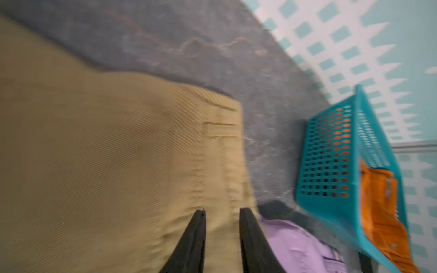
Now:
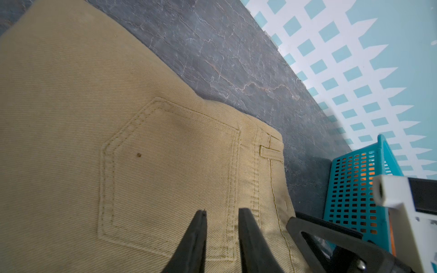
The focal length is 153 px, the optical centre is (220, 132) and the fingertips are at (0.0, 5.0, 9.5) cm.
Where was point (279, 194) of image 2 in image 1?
[233, 179]
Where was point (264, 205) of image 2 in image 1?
[211, 196]
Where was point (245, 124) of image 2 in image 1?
[177, 98]
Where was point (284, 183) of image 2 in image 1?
[241, 163]
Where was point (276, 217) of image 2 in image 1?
[228, 208]
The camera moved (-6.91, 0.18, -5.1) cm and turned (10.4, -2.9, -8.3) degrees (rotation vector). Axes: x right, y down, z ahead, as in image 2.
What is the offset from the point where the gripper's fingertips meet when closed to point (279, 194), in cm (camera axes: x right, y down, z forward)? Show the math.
In image 1: (233, 179)
Lens distortion: small
With the camera's turn undone = (233, 179) rotated by (-10.4, 2.9, 8.3) degrees = (233, 214)
Parallax in x = 233 - 279 = -46 px
Pixels from centre = 233 - 220 = 13 px
Depth = (focal length · move right - pixels from centre · move ahead) / parallax = (153 · (-6.91) - 13 · (-5.1)) / (-46) = (-1057.23 - (-66.3)) / (-46) = -990.93 / (-46) = 21.5 cm
Right of the camera ≈ 8.3 cm
Down from the camera ≈ 8.2 cm
Offset = (right, down, depth) - fingertips = (8.3, 8.2, 21.5) - (0.0, 5.0, 9.5) = (8.3, 3.2, 12.0) cm
Would closing now pinch that exact spot? no
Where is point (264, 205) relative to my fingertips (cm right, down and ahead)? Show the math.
In image 1: (211, 196)
Lens distortion: small
With the camera's turn undone = (211, 196) rotated by (-10.4, 2.9, 8.3) degrees = (206, 230)
Parallax in x = 206 - 264 = -58 px
Pixels from centre = 206 - 220 = -14 px
Depth = (focal length · move right - pixels from centre · move ahead) / parallax = (153 · (-6.91) - (-14) · (-5.1)) / (-58) = (-1057.23 - 71.4) / (-58) = -1128.63 / (-58) = 19.5 cm
Right of the camera ≈ 5.6 cm
Down from the camera ≈ 8.7 cm
Offset = (right, down, depth) - fingertips = (5.6, 8.7, 19.5) - (0.0, 5.0, 9.5) = (5.6, 3.7, 10.0) cm
Would closing now pinch that exact spot? no
